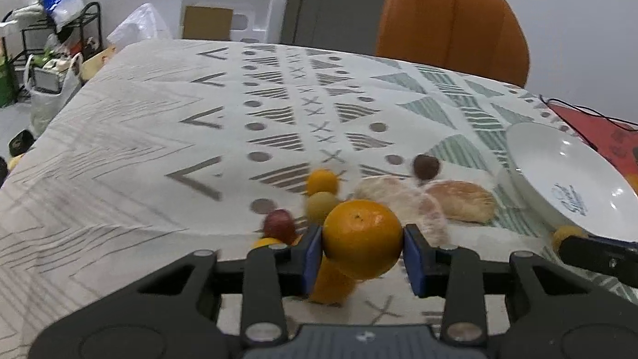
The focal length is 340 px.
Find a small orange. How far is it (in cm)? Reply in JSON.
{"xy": [323, 181], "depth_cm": 25.1}
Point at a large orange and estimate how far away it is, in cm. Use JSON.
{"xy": [362, 233], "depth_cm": 13.5}
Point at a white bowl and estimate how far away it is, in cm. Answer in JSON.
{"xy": [558, 174], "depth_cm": 38.0}
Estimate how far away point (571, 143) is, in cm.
39.9
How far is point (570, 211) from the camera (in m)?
0.323
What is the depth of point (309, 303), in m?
0.186
